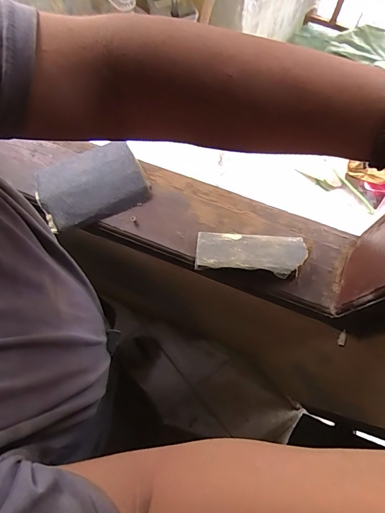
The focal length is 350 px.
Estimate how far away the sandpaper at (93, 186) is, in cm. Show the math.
Edge pixels: (40, 207), (141, 166)
True size ≈ 16.0 cm
Size in the image = √((141 − 40)² + (207 − 166)²) = 109 px
Depth = focal length × true size / size in the image = 350 × 16.0 / 109 = 51.4 cm
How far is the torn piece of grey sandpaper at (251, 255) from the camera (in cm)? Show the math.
Edge pixels: (195, 251), (307, 258)
True size ≈ 15.2 cm
Size in the image = √((307 − 195)² + (258 − 251)²) = 112 px
Depth = focal length × true size / size in the image = 350 × 15.2 / 112 = 47.5 cm
